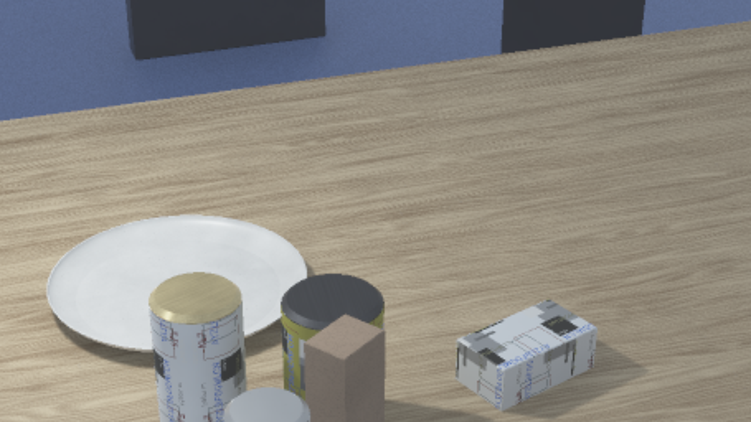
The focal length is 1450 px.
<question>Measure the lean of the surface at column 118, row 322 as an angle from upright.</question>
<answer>90 deg.</answer>
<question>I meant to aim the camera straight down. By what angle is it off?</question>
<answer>62 deg.</answer>
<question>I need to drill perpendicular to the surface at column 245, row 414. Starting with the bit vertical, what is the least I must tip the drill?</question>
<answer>0 deg.</answer>
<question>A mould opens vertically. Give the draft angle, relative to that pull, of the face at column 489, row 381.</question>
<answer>0 deg.</answer>
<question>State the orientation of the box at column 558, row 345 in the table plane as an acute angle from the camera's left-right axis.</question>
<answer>38 deg.</answer>
